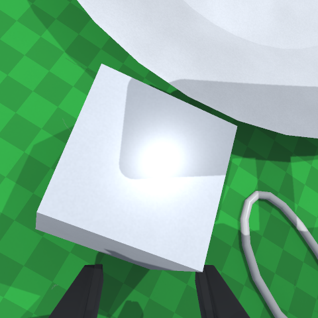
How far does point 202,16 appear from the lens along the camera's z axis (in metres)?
0.167

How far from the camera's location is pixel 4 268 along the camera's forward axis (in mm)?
115

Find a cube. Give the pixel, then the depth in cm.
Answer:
(139, 176), 9.2 cm

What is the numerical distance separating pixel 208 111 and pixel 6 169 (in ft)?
0.289

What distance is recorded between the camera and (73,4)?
151 millimetres

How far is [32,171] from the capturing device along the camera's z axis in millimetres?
126

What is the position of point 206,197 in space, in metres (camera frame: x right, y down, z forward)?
(0.013, 0.011, 0.097)

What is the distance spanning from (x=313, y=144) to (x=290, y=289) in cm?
7.0

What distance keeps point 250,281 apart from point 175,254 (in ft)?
0.222

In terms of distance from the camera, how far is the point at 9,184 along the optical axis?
12.3 centimetres

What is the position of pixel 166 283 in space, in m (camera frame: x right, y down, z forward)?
(0.003, 0.046, 0.131)

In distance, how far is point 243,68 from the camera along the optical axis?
15.8 cm

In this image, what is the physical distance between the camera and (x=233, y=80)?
15.0 cm

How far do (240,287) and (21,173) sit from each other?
0.096 m

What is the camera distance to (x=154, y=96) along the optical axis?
0.329 ft
